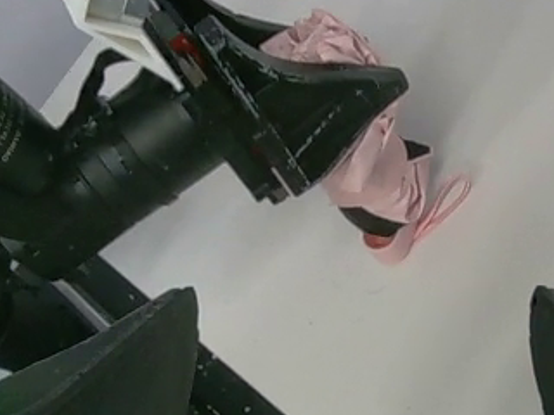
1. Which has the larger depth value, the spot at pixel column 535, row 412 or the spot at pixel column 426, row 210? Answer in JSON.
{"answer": "spot at pixel column 426, row 210"}
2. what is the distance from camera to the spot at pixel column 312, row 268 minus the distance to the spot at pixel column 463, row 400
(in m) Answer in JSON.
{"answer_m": 0.103}
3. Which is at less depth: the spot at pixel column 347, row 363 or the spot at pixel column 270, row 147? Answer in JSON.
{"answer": "spot at pixel column 270, row 147"}
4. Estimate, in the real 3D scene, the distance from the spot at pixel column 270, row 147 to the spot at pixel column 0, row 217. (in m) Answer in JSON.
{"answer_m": 0.121}
